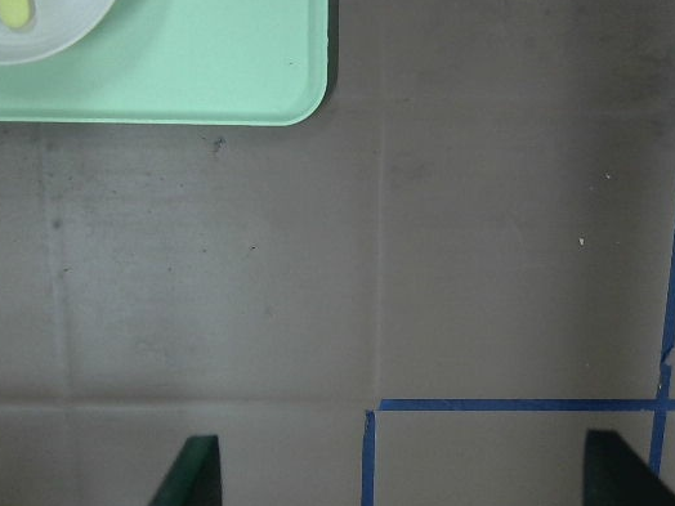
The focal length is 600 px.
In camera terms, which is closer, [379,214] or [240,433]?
[379,214]

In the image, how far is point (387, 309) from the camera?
0.470 m

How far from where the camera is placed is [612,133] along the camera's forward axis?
1.435 ft

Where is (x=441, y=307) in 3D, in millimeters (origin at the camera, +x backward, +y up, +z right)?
(-469, -42, 81)

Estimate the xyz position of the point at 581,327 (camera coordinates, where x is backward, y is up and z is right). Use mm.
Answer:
(-470, -59, 193)

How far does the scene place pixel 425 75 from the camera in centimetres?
43.1

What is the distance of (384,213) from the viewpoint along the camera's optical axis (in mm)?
454

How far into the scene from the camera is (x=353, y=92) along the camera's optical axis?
0.435 metres

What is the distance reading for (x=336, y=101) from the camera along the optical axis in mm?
436

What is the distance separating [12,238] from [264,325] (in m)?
0.203

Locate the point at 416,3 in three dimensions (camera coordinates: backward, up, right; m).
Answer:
(-0.421, 0.179, 0.057)

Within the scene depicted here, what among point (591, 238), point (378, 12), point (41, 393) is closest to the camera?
point (378, 12)

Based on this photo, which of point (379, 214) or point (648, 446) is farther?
point (648, 446)

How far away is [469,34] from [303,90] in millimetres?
127

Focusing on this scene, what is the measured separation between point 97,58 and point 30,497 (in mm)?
363

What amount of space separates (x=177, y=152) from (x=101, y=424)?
0.757 feet

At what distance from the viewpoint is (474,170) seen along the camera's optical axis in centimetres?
44.5

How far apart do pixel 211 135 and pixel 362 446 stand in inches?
10.82

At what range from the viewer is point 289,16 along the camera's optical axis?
42.3cm

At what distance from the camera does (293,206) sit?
1.490 ft

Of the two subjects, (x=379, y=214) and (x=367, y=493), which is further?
(x=367, y=493)

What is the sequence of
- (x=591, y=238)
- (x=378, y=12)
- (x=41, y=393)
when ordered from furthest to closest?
(x=41, y=393), (x=591, y=238), (x=378, y=12)

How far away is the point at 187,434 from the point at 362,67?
1.056ft
